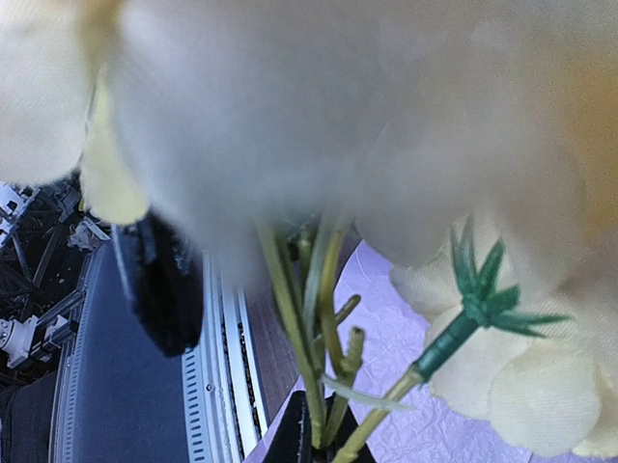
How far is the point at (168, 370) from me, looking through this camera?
44.1 centimeters
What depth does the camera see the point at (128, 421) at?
40.6 centimeters
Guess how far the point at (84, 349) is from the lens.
57.3 centimeters
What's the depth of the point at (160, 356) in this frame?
46.7 centimeters
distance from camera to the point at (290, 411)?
7.8 centimeters
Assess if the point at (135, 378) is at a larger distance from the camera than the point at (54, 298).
no
